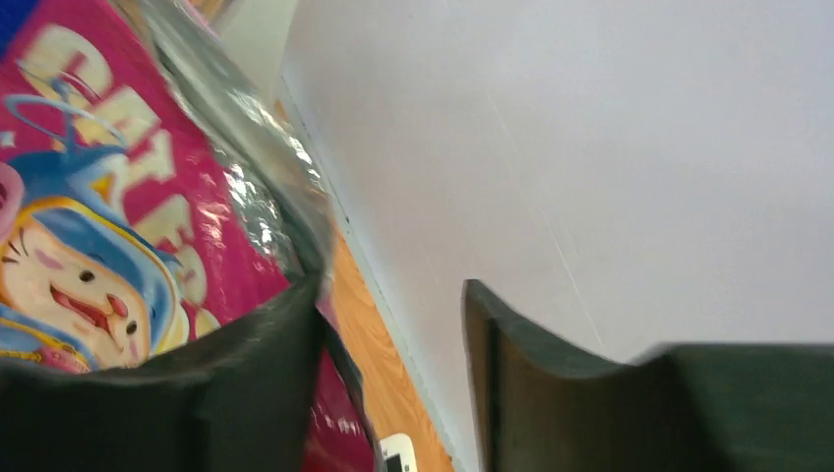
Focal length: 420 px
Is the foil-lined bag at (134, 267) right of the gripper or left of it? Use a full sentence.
With respect to the fingers, the foil-lined bag at (134, 267) is located on the left.

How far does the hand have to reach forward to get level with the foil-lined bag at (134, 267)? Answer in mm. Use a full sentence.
Ignoring sideways offset, the foil-lined bag at (134, 267) is ahead of the fingertips along the gripper's pointing direction by 8 millimeters.

